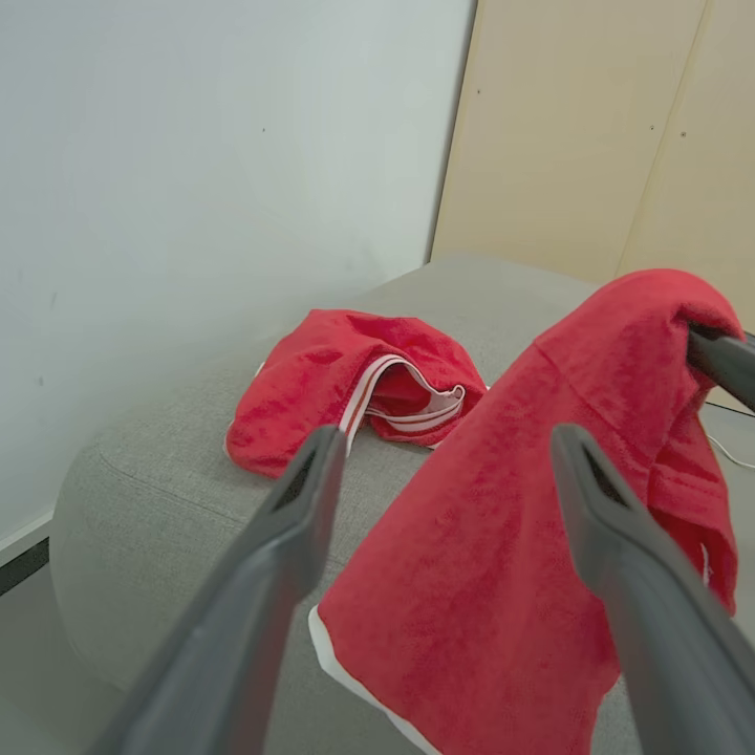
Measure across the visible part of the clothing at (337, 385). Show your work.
Physical span ≈ 19.8 cm
Edges: (238, 404), (470, 360)
Apparent span = √((470 − 238)² + (404 − 360)²) = 236 px
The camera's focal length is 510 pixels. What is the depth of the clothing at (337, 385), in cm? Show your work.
Depth = focal length × physical span / apparent span = 510 × 19.8 / 236 = 42.8 cm
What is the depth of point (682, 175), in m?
1.31
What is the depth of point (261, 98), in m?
0.78
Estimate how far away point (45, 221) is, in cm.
53.9
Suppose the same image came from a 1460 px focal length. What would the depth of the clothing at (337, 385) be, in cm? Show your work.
Depth = focal length × physical span / apparent span = 1460 × 19.8 / 236 = 122.5 cm
